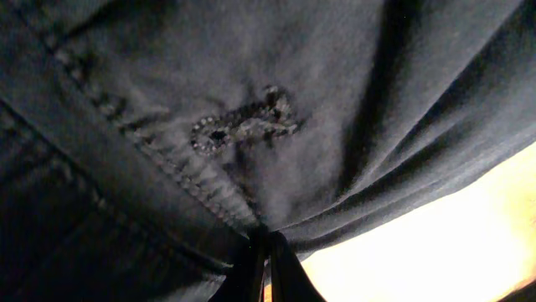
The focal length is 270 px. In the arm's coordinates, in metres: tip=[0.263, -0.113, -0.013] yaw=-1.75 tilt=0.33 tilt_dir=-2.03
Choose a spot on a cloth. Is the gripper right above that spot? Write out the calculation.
Cloth: at (276, 109)
Where the gripper would land: (259, 230)
Error right in the picture ≈ 0.006 m
Error up in the picture ≈ 0.047 m
Picture right, in the arm's axes = (cos(yaw), sin(yaw)) = (cos(-1.75), sin(-1.75)) = (-0.178, -0.984)
Picture up, in the arm's axes = (-sin(yaw), cos(yaw)) = (0.984, -0.178)
Move = error right * picture right + error up * picture up = 0.006 * (-0.178, -0.984) + 0.047 * (0.984, -0.178) = (0.045, -0.014) m
Target = tip + move = (0.263, -0.113) + (0.045, -0.014) = (0.308, -0.127) m
Length of the move = sqrt(0.045^2 + (-0.014)^2) = 0.047 m
Lined up (within 0.02 m)? 0.047 >= 0.02, so no
